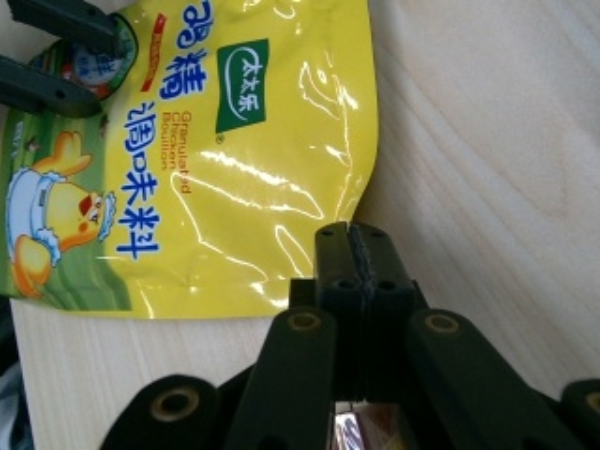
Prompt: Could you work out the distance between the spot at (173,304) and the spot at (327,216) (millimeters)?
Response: 62

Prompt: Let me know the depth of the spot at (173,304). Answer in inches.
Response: 5.5

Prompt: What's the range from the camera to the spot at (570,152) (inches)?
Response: 4.0

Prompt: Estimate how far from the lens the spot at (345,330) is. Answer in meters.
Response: 0.074

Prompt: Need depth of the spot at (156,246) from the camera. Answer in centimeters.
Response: 13.9

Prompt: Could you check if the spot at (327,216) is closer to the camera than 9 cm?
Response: no

